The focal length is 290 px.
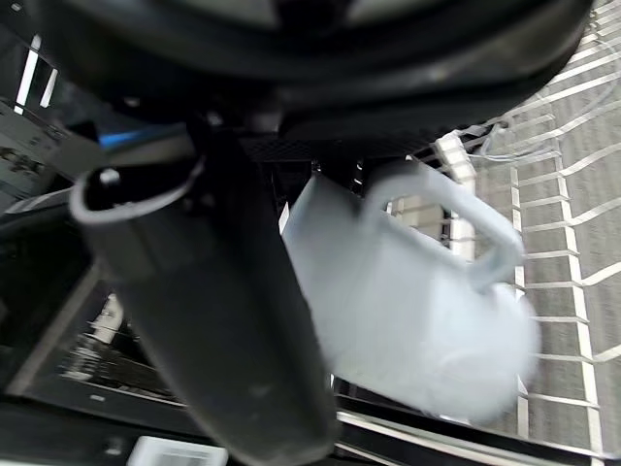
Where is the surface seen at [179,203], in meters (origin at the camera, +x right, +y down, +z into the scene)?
(-0.022, -0.005, 0.048)

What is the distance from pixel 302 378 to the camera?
68 mm

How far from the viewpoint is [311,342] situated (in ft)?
0.228

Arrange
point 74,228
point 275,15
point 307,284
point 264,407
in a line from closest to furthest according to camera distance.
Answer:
point 275,15, point 264,407, point 307,284, point 74,228

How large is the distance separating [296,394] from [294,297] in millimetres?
23

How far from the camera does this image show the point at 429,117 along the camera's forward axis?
57 millimetres

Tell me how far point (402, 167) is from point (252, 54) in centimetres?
5.3

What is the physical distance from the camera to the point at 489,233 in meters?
0.088

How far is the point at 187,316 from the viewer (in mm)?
54

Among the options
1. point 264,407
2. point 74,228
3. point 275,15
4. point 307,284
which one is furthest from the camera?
point 74,228

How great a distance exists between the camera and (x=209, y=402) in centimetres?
6.3

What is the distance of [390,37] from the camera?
4.3cm

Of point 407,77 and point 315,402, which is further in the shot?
point 315,402

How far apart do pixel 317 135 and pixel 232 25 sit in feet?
0.086

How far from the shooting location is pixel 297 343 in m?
0.065

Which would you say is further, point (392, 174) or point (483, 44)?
point (392, 174)

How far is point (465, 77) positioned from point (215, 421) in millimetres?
85

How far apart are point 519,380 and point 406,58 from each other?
10.9cm

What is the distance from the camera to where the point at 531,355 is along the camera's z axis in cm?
10.1

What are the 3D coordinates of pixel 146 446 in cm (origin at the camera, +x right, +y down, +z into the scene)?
(-10.9, 13.6, 18.9)

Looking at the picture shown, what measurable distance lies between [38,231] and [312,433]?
17.3cm

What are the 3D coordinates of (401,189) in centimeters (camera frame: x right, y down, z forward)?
(2.6, -1.4, 8.6)
